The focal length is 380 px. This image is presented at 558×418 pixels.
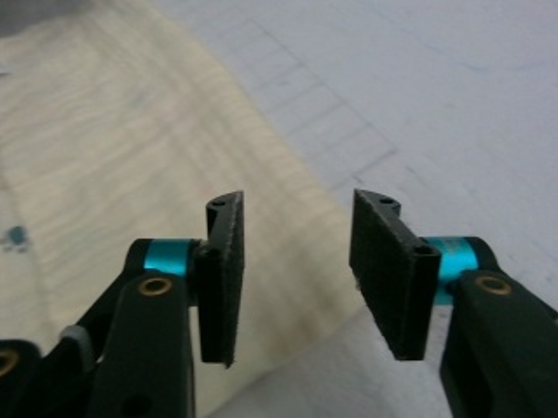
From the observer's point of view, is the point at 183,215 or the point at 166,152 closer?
the point at 183,215

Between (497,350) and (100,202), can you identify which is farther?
(100,202)

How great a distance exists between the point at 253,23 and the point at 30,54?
164 mm

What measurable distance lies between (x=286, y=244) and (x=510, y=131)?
0.111 metres

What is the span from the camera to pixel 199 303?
72 millimetres

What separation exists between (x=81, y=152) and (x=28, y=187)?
0.033 m

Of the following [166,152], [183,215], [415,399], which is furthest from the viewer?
[166,152]

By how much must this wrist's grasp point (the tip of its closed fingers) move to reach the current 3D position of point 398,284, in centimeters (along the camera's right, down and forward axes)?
(2.1, 0.9, -3.5)

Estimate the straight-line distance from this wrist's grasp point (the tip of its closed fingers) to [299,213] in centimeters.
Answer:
5.4

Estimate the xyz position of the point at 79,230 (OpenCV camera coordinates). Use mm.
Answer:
(-97, 11, 178)

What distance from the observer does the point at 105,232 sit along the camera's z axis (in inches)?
6.90

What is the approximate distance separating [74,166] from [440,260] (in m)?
0.194

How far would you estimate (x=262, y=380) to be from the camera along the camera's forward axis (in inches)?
5.29

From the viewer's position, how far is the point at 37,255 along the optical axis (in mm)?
175

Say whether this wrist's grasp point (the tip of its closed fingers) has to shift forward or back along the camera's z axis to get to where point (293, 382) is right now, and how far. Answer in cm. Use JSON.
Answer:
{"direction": "forward", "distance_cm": 2.0}

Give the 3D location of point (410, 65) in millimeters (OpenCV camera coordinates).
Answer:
(69, -75, 202)

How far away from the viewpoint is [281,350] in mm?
138

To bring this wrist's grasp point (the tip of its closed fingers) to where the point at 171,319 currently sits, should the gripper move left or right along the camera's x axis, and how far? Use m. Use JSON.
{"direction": "left", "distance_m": 0.020}

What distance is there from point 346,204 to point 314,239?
2.1cm

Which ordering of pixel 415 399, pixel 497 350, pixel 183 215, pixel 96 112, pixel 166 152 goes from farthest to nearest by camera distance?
pixel 96 112, pixel 166 152, pixel 183 215, pixel 415 399, pixel 497 350

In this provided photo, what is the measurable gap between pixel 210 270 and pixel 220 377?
0.272 ft

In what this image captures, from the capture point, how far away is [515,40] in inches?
7.86

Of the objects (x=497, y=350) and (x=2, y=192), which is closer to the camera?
(x=497, y=350)

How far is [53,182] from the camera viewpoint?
7.75 inches

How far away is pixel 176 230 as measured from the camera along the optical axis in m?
0.170

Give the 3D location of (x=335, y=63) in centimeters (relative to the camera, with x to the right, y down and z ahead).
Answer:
(3.1, -8.0, 21.0)

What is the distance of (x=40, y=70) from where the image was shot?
0.250m
